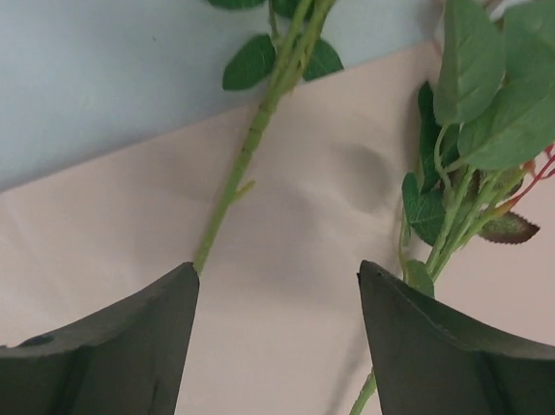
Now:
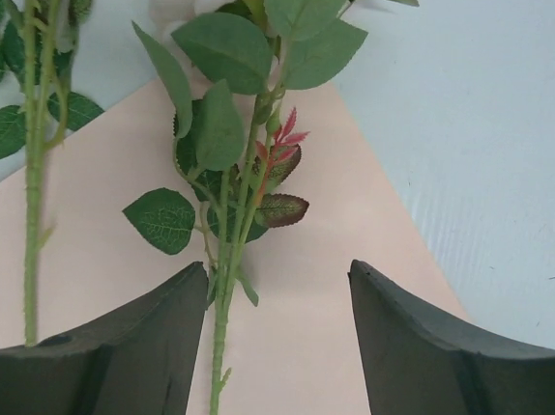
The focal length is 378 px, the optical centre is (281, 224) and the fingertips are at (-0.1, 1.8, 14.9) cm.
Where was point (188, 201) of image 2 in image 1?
[418, 191]
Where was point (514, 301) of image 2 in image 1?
out of view
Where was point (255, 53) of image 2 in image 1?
out of view
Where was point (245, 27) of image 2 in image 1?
out of view
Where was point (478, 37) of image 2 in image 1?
out of view
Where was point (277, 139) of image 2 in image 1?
[551, 154]
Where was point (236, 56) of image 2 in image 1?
out of view
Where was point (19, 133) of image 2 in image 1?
[261, 67]
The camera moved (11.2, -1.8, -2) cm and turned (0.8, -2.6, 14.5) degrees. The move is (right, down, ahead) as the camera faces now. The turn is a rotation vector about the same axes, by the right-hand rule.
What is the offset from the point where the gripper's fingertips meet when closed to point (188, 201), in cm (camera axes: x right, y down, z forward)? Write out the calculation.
Match in image 1: (418, 191)
Lens distortion: small
Corrected for the turn = (418, 191) rotated by (-0.8, 2.6, -14.5) degrees = (425, 160)
Disparity in x = 425 − 188 = 237 px
Pixels from centre = 425 − 281 = 144 px
Depth = (focal length × move right − pixels from centre × move ahead) / disparity = (378 × 11.2 − 144 × (-2)) / 237 = (4233.6 − (-288)) / 237 = 4521.6 / 237 = 19.1 cm
Right of the camera = (x − centre x) × depth / focal length = (188 − 281) × 19.1 / 378 = -4.7 cm
Down from the camera = (y − centre y) × depth / focal length = (201 − 224) × 19.1 / 378 = -1.2 cm
Offset = (right, down, depth) − fingertips = (-4.7, -1.2, 19.1) − (-0.1, 1.8, 14.9) = (-4.6, -3.0, 4.2) cm
Is that point where the fingertips would close? no
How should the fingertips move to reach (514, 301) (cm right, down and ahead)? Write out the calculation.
Match in image 1: out of view, so can't triangulate
Depth ≈ 25.9 cm
Right of the camera ≈ 16.2 cm
Down from the camera ≈ 5.4 cm
Offset = (right, down, depth) − fingertips = (16.2, 5.4, 25.9) − (-0.1, 1.8, 14.9) = (16.3, 3.6, 11.0) cm
Is that point where the fingertips would close? no
